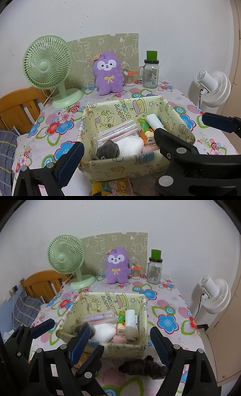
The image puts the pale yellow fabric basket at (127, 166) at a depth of 128 mm.
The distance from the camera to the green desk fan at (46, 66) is 310 mm.
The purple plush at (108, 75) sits 485 mm from the camera.
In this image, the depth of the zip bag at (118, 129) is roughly 225 mm.
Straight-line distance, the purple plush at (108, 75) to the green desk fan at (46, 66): 272 mm.
